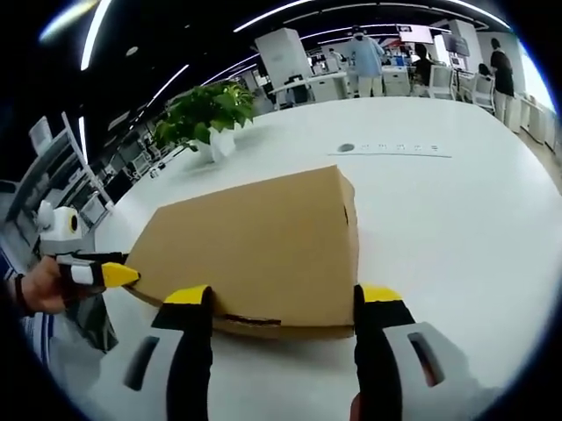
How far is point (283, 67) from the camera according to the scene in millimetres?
3834

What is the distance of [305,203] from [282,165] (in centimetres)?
30.5

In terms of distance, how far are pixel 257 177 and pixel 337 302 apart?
37.4 centimetres

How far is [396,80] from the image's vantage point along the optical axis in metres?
1.75

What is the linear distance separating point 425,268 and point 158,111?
6.98 m

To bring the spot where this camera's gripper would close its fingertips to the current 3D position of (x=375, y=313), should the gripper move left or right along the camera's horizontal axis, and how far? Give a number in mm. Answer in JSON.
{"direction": "right", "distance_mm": 33}

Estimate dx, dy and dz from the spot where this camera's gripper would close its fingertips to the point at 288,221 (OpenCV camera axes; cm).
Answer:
(-0.6, -4.5, 0.9)

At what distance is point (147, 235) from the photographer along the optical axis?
0.686 feet

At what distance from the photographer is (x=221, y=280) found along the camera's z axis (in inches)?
4.59

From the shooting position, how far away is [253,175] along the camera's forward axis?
441mm

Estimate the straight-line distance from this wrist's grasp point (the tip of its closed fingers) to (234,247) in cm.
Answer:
5.3

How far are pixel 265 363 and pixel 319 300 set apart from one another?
4.87 inches

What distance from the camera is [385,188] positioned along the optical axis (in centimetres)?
26.2

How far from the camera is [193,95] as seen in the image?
0.44m

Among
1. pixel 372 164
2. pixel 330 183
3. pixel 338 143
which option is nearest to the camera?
pixel 330 183

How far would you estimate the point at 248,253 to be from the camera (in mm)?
127

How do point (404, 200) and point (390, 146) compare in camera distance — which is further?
point (390, 146)

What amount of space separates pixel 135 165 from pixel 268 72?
4472 mm

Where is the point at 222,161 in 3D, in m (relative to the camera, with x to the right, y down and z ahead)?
(-0.208, -0.161, 0.617)

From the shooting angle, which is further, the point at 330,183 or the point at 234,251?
the point at 330,183

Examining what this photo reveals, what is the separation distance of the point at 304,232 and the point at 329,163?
0.28 m

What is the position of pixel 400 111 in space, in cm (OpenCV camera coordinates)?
(42.3, -34.1, 49.4)

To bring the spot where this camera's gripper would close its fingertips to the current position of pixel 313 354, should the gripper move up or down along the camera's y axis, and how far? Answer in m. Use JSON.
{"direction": "down", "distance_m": 0.084}

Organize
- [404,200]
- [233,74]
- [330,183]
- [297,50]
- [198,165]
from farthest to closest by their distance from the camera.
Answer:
[233,74], [297,50], [198,165], [404,200], [330,183]

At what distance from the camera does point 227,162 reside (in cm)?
58.5

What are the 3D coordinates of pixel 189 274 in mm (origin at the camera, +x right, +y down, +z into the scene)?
(-76, 55, 131)
